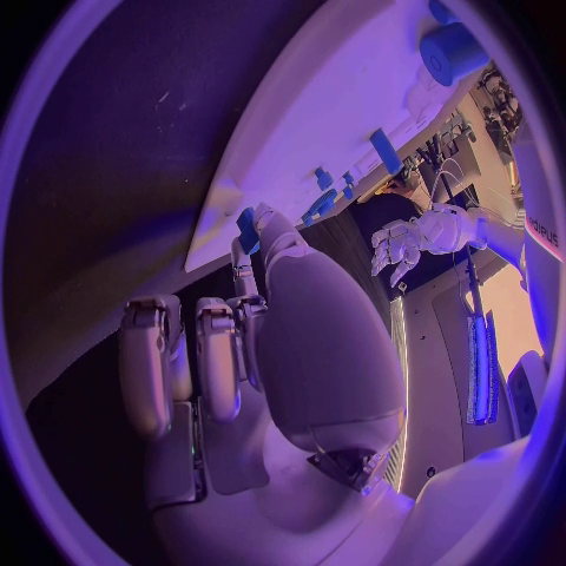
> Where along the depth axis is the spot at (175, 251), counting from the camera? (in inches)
5.2 inches
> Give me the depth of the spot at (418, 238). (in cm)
31.6 centimetres
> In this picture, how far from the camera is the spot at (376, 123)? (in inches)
3.9 inches
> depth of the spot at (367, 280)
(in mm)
1705 millimetres
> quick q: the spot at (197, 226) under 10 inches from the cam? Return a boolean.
true
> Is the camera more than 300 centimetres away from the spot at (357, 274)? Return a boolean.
false
